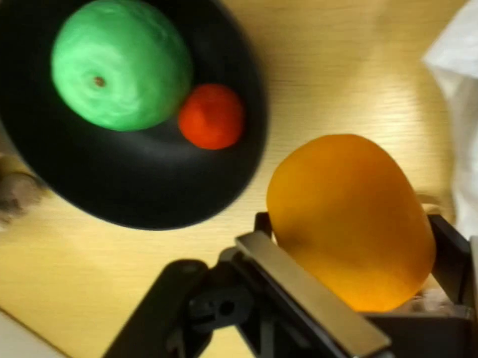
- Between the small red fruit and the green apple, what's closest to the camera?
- Of the small red fruit and the green apple, the one in front from the camera's view is the green apple.
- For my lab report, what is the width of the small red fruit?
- The breadth of the small red fruit is about 1.7 in.
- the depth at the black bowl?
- The image puts the black bowl at a depth of 11.2 in.
